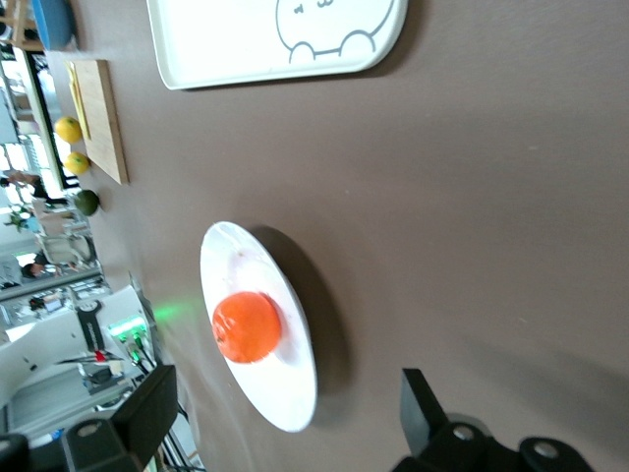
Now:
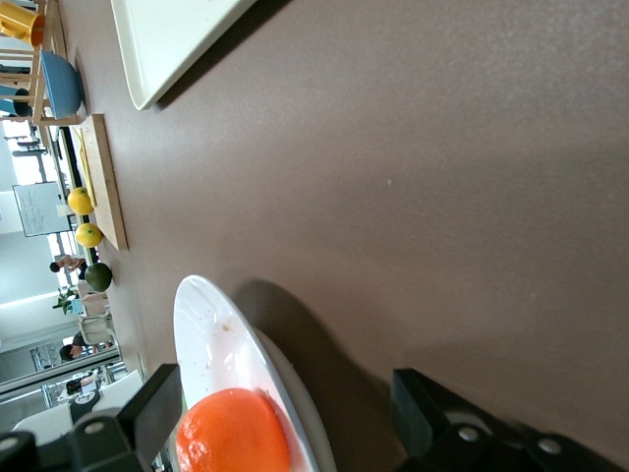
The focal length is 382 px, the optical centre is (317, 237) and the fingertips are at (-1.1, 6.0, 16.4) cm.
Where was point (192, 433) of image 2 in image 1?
[225, 314]
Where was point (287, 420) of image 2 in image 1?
[280, 308]
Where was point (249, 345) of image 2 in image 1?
[257, 265]
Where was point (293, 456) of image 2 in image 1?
[283, 329]
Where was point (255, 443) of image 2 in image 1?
[262, 320]
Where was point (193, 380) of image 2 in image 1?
[212, 287]
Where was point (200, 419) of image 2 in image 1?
[230, 306]
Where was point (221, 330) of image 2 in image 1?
[237, 256]
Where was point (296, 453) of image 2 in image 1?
[285, 327]
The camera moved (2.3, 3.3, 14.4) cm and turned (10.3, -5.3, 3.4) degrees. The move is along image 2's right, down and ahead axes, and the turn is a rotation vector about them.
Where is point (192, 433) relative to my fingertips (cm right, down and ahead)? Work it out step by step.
Same point in image 1: (225, 314)
Lens distortion: small
Without the rotation = (225, 314) rotated by (-10.3, 5.3, -3.4) degrees = (265, 391)
Shift in x = 265 - 192 = 73 px
Pixels from centre = 265 - 317 = -52 px
Depth = (focal length * move right - pixels from centre * move ahead) / shift = (382 * 2.3 - (-52) * 14.4) / 73 = (878.6 - (-748.8)) / 73 = 1627.4 / 73 = 22.3 cm
Right of the camera = (x - centre x) * depth / focal length = (192 - 317) * 22.3 / 382 = -7.3 cm
Down from the camera = (y - centre y) * depth / focal length = (433 - 237) * 22.3 / 382 = 11.4 cm
Offset = (right, down, depth) - fingertips = (-7.3, 11.4, 22.3) - (-1.1, 6.0, 16.4) = (-6.2, 5.4, 5.9) cm
Is that point where the fingertips would close? no
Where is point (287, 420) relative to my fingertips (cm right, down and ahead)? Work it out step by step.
Same point in image 1: (280, 308)
Lens distortion: small
Without the rotation = (280, 308) rotated by (-10.3, 5.3, -3.4) degrees = (321, 383)
Shift in y = 383 - 420 = -37 px
Pixels from centre = 383 - 237 = 146 px
Depth = (focal length * move down - pixels from centre * move ahead) / shift = (382 * 3.3 - 146 * 14.4) / (-37) = (1260.6 - 2102.4) / (-37) = -841.8 / (-37) = 22.8 cm
Right of the camera = (x - centre x) * depth / focal length = (287 - 317) * 22.8 / 382 = -1.8 cm
Down from the camera = (y - centre y) * depth / focal length = (420 - 237) * 22.8 / 382 = 10.9 cm
Offset = (right, down, depth) - fingertips = (-1.8, 10.9, 22.8) - (-1.1, 6.0, 16.4) = (-0.7, 4.9, 6.4) cm
Is that point where the fingertips would close? no
